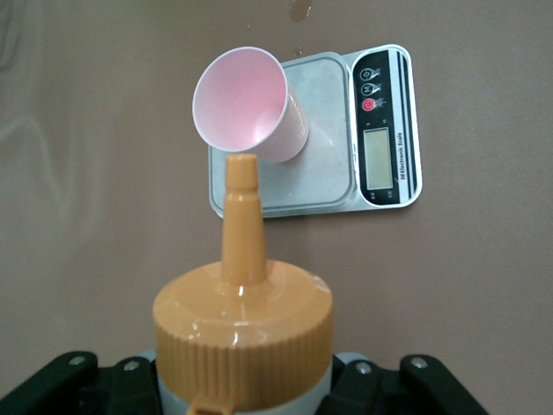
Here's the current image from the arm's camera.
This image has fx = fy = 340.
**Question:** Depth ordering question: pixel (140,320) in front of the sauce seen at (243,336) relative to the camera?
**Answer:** No.

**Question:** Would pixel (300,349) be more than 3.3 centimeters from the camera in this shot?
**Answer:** Yes.

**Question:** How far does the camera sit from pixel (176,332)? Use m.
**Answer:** 0.083 meters.

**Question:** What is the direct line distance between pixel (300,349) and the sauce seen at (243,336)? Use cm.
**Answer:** 1.5 centimeters.

